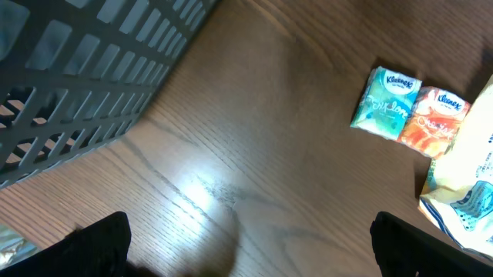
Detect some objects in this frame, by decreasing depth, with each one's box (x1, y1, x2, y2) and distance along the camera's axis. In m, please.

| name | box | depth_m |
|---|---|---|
| teal Kleenex tissue pack | [351, 67, 421, 140] | 0.283 |
| orange Kleenex tissue pack | [397, 87, 470, 159] | 0.281 |
| white plastic package | [419, 77, 493, 259] | 0.278 |
| gray plastic basket | [0, 0, 214, 188] | 0.147 |

